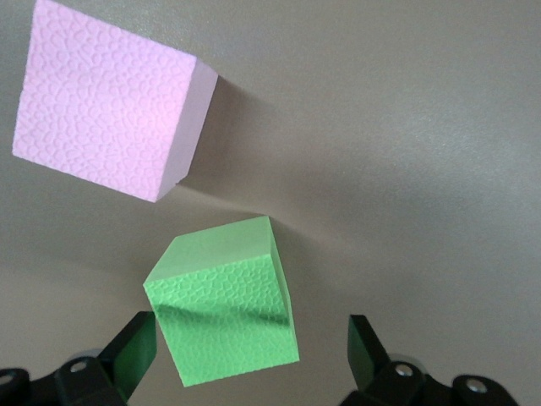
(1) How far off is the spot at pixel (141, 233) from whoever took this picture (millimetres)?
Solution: ~204 mm
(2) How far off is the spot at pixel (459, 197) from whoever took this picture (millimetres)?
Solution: ~204 mm
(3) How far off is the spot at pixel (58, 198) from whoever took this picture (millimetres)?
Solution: ~196 mm
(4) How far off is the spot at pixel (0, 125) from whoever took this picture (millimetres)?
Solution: ~184 mm
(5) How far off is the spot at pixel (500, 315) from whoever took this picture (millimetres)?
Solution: ~229 mm
